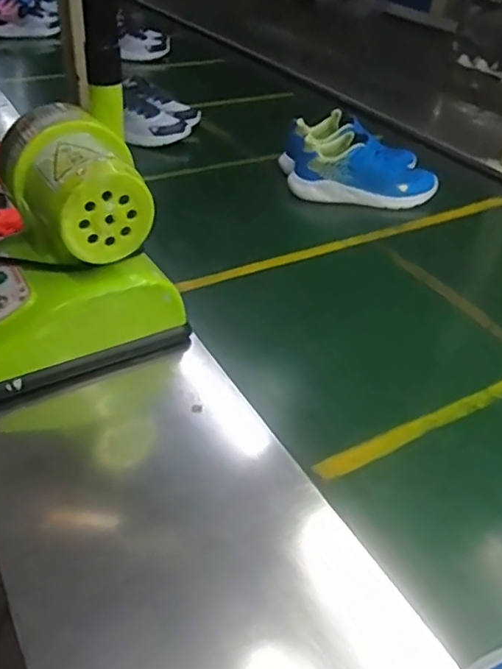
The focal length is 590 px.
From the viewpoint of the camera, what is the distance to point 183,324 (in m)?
0.663

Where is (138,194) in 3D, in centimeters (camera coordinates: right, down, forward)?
(-10.9, -13.5, 56.3)

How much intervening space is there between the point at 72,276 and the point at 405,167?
687 millimetres

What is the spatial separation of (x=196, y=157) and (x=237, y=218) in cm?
26.7

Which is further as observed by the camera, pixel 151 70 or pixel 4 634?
pixel 151 70

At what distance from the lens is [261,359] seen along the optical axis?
878mm

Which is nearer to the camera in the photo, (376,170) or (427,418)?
(427,418)

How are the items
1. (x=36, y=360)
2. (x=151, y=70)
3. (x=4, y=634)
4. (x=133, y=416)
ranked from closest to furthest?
(x=36, y=360) → (x=133, y=416) → (x=4, y=634) → (x=151, y=70)

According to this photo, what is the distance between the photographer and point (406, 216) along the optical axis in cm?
104.0

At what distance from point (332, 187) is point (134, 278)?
0.531 meters

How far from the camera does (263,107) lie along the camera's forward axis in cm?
142.3

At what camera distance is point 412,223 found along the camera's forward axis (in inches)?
40.63

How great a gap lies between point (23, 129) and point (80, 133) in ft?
0.178

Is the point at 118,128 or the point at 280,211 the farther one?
the point at 280,211

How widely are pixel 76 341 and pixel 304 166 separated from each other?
22.70 inches

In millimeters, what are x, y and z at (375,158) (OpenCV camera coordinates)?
(212, -303, 1018)

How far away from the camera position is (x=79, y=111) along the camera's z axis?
0.589m

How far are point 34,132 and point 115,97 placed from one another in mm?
90

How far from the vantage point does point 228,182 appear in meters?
1.096

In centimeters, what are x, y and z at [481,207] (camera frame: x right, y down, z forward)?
(41.2, -23.1, 107.9)

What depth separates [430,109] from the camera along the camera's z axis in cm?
209.0

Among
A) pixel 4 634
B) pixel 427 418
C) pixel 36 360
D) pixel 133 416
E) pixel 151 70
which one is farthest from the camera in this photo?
pixel 151 70

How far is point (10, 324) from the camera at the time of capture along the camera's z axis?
571 millimetres
